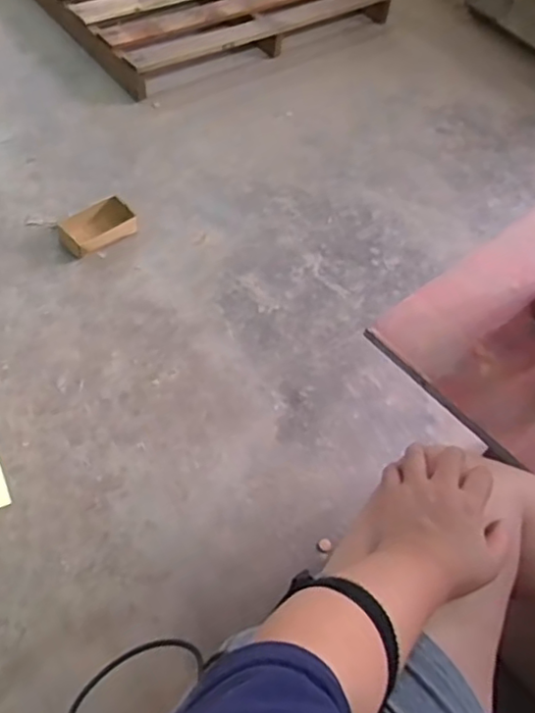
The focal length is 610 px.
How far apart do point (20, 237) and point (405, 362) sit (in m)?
1.022

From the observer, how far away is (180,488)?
3.687ft

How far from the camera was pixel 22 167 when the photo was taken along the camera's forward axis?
154.1cm

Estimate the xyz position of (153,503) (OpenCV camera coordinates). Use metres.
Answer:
(-0.202, 0.255, 1.093)

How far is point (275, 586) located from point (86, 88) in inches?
57.87

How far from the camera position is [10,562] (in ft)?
3.362

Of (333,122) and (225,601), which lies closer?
(225,601)

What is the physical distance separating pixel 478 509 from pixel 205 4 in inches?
78.76

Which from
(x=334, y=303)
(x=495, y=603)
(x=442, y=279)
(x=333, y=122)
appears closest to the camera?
(x=495, y=603)

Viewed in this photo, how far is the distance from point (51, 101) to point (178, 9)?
0.585 meters

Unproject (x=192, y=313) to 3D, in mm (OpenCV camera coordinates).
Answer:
(-167, -99, 1352)

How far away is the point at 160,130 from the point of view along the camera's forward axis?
1.736 metres

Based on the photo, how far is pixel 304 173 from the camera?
1.733 m

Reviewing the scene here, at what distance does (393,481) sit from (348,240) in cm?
108.7

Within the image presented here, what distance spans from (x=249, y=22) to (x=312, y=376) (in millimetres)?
1316

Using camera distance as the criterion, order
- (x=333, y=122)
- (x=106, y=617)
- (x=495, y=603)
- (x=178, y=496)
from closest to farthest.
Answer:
(x=495, y=603), (x=106, y=617), (x=178, y=496), (x=333, y=122)

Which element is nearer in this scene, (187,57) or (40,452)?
(40,452)

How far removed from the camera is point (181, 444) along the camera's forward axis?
1177mm

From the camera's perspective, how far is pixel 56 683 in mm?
949

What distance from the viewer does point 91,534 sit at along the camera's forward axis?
105.9cm

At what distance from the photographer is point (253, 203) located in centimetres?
157.0

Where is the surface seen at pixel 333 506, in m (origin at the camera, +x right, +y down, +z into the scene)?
(0.117, 0.269, 1.153)

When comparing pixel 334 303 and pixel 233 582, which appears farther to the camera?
pixel 334 303
